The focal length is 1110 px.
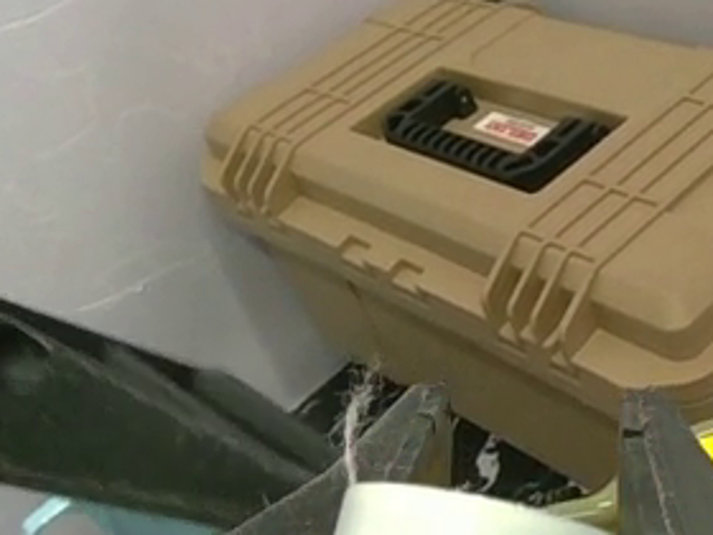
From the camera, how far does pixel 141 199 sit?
2.619 feet

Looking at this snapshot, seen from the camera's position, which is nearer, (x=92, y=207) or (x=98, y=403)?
(x=98, y=403)

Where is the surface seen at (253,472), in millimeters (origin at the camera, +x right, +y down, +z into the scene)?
(-13, 28, 155)

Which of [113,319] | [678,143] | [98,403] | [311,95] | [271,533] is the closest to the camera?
[271,533]

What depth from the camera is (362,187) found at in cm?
64.9

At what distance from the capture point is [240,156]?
2.431 feet

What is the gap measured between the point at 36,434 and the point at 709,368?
1.233ft

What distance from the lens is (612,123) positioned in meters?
0.608

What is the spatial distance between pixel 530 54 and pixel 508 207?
0.162 metres

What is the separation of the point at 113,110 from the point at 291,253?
15.5cm

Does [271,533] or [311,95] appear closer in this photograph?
[271,533]

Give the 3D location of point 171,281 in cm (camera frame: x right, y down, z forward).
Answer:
(-12.6, 1.0, 83.0)

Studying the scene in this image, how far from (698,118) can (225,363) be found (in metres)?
0.439

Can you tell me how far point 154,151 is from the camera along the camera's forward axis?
79.3 cm

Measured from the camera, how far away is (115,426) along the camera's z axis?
0.151 metres

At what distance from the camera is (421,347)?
0.708 m

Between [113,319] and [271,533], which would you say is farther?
[113,319]

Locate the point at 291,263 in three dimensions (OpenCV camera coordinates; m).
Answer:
(-0.041, -0.002, 0.794)

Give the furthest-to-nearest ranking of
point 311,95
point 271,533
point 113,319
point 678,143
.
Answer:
point 113,319, point 311,95, point 678,143, point 271,533

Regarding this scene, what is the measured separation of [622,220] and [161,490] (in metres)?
0.408

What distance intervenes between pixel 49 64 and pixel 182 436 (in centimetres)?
62.3

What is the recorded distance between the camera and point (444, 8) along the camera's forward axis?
788 millimetres

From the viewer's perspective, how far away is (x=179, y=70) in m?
0.787
